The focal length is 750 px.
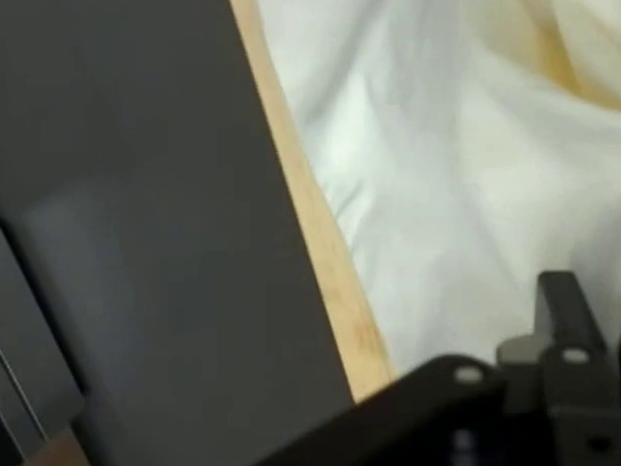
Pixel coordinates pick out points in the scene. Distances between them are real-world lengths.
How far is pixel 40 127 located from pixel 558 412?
246.4cm

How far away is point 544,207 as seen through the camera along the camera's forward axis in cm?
15.9

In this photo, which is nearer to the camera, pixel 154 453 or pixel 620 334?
pixel 620 334

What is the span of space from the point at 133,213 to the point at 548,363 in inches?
91.79

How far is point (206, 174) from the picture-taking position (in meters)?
2.121

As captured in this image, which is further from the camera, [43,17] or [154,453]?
[154,453]

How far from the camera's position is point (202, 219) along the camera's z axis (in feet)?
7.301

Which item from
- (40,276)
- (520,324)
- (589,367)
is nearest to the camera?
(589,367)

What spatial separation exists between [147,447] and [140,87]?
5.296 feet

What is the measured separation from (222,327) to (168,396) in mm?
534

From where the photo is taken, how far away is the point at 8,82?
2.364 m

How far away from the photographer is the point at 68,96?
225.9cm

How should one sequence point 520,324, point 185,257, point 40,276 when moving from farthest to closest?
point 40,276 → point 185,257 → point 520,324

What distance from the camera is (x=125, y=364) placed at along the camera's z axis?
2868 millimetres

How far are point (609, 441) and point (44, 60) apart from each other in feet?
7.633

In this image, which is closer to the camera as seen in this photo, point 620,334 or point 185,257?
point 620,334

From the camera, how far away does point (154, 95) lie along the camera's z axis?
2079 mm

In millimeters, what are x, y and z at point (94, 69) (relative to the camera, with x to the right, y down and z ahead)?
(-565, -437, 2150)

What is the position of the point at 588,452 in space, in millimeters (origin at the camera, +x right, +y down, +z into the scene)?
(35, 28, 89)

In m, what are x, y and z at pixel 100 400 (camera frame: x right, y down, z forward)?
(-0.798, 0.653, 3.102)

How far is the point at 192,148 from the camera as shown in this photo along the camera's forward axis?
209.6cm

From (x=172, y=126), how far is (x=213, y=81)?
0.225 m

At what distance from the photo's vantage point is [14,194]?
2648mm
